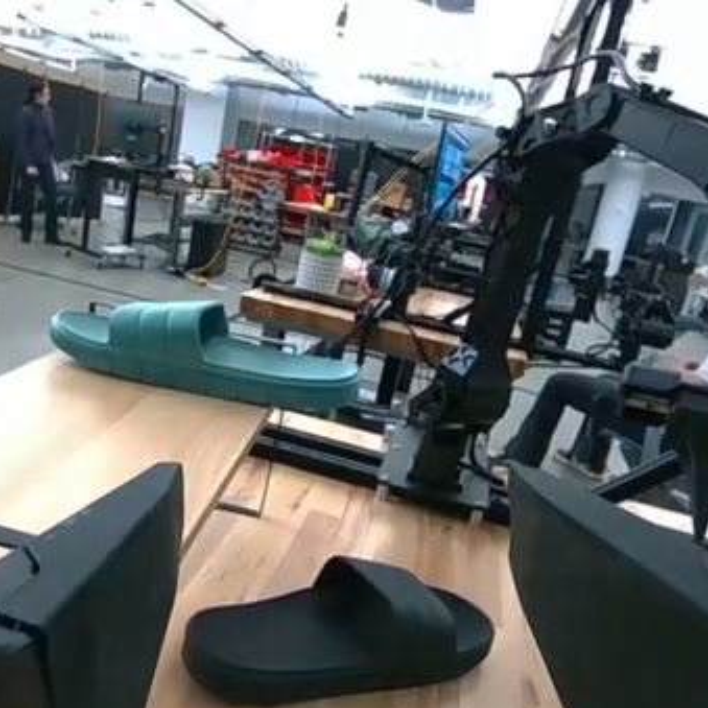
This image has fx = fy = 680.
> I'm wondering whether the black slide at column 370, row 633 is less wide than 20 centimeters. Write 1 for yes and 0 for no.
1
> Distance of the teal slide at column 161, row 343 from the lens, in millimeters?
roughly 552 millimeters
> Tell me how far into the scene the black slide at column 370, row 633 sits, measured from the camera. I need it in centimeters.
roughly 48.1 centimeters
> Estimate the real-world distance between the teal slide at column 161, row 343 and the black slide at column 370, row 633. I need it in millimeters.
roughly 275 millimeters
